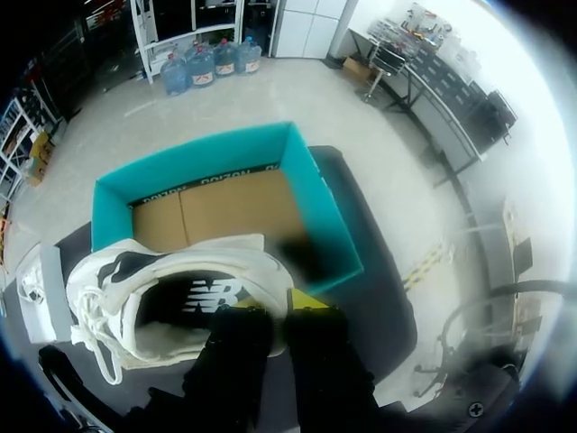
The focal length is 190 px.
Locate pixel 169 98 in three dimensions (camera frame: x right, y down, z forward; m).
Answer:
(-1.216, -1.282, 1.470)

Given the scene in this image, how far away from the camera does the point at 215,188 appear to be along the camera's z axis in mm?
415

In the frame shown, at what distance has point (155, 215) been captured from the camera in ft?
1.21

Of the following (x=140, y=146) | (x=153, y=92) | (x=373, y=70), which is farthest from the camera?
(x=373, y=70)

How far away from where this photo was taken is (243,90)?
63.58 inches

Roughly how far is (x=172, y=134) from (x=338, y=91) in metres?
1.89

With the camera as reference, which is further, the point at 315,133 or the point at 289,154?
the point at 315,133

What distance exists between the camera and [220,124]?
143.8cm

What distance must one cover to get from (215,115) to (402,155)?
6.360ft

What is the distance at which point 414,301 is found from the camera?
1.21m

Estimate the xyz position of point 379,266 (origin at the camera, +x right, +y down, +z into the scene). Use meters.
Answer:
(0.242, 0.120, 0.424)

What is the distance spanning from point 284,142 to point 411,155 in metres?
2.07

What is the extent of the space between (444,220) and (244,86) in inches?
102.44

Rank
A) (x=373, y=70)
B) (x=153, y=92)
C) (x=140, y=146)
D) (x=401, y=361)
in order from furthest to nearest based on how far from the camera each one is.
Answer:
1. (x=373, y=70)
2. (x=153, y=92)
3. (x=140, y=146)
4. (x=401, y=361)

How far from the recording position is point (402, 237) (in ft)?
4.50

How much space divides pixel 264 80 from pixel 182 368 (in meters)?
2.36

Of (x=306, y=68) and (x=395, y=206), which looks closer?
(x=395, y=206)

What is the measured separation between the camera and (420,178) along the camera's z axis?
1.63 metres

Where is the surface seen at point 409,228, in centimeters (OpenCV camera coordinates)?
(112.2, 8.9, 141.0)

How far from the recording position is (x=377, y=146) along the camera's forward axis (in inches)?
64.78

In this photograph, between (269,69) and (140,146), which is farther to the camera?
(269,69)

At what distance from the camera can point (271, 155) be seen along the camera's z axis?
401 mm

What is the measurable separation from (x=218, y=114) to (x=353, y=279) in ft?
5.55
